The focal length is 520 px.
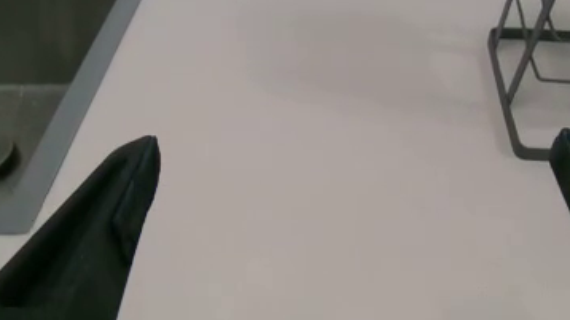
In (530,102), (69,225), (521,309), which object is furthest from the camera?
(530,102)

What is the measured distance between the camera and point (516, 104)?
37.6 cm

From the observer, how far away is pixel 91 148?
0.362 metres

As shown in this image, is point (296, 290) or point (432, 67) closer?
point (296, 290)

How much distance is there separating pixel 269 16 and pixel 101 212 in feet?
1.307

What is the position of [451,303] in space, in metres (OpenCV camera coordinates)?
(0.087, 0.076, 0.265)

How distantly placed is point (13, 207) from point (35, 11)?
1.215 feet

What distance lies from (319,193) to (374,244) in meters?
0.050

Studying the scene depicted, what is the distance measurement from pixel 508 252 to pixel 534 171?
71 millimetres

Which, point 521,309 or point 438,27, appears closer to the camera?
point 521,309

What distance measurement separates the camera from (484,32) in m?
0.445

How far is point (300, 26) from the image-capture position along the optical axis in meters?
0.459

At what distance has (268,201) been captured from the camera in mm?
320

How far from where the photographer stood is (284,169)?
1.112 feet

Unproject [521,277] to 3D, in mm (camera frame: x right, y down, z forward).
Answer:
(129, 65, 273)

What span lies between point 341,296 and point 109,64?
10.80 inches

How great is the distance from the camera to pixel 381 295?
0.270 metres

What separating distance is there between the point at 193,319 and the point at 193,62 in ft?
0.744

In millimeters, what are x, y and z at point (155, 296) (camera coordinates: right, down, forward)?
(-69, 74, 279)

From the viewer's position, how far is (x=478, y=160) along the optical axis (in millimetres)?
337

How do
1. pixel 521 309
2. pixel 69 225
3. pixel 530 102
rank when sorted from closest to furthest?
pixel 69 225
pixel 521 309
pixel 530 102

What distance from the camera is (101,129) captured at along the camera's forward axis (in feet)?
1.233
